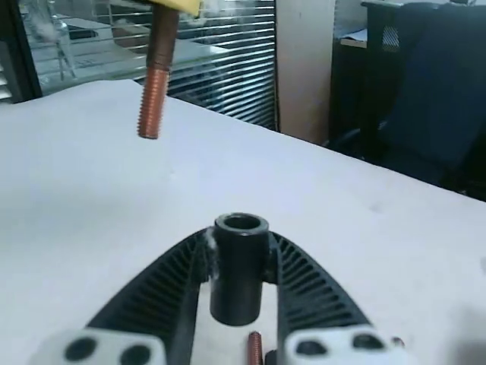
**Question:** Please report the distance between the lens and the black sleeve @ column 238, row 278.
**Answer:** Around 0.120 m.

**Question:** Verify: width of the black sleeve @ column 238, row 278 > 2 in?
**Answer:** No.

